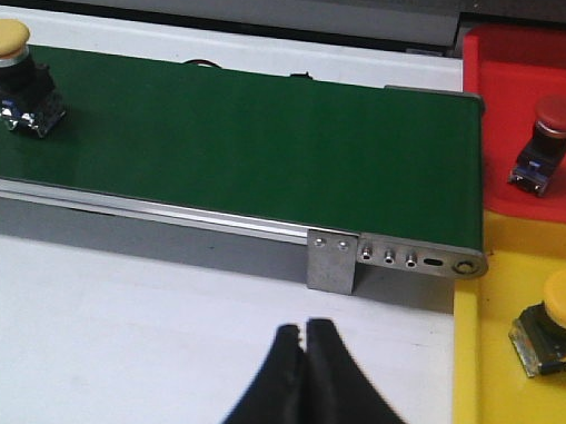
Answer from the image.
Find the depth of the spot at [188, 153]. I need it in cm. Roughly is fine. The spot at [188, 153] sits 40 cm from the camera.
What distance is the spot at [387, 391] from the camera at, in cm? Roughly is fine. The z-distance from the camera to the spot at [387, 391] is 35 cm.
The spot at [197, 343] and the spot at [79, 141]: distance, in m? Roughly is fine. The direct distance between the spot at [197, 343] and the spot at [79, 141] works out to 0.17 m.
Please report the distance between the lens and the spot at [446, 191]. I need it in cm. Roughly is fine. The distance from the camera to the spot at [446, 191] is 36 cm.
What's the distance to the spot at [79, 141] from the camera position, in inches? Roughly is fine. In camera coordinates, the spot at [79, 141] has a depth of 16 in.
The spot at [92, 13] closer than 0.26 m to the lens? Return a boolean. false
